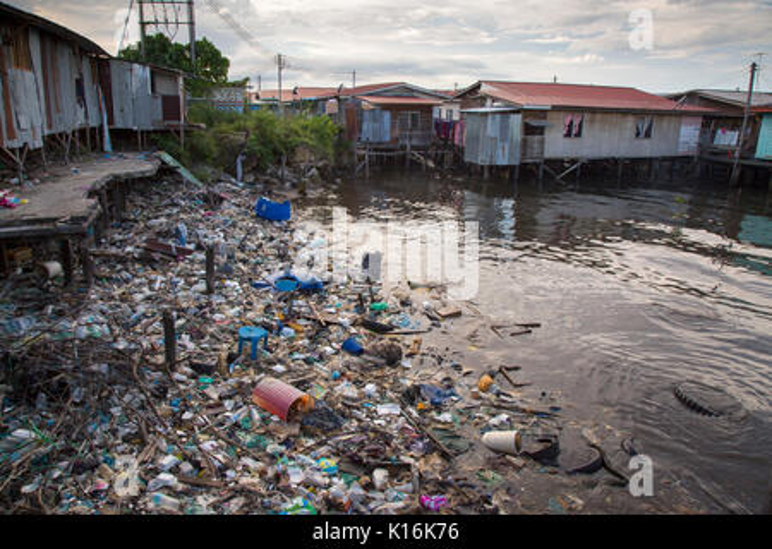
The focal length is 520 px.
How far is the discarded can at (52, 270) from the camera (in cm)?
702.0
